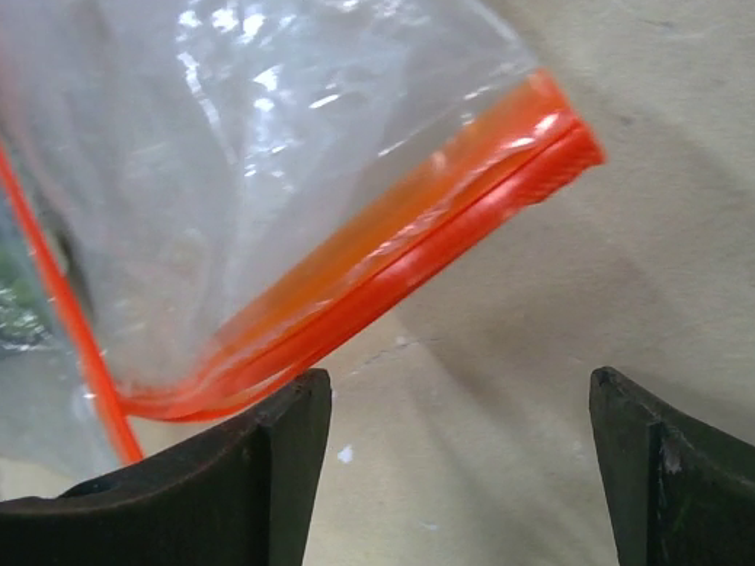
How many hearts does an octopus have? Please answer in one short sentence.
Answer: An octopus has three hearts.
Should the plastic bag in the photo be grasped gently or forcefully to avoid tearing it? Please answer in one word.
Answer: Gently
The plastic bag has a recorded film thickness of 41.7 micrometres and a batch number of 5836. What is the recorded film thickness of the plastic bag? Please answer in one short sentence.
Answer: The recorded film thickness of the plastic bag is 41.7 micrometres.
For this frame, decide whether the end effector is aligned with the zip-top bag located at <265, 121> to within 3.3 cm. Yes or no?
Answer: No.
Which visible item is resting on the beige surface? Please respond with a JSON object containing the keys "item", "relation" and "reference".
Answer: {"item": "clear plastic bag with red-orange strips", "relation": "on", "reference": "beige surface"}
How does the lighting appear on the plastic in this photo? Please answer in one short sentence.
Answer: The light produces bright, glossy reflections on the plastic.
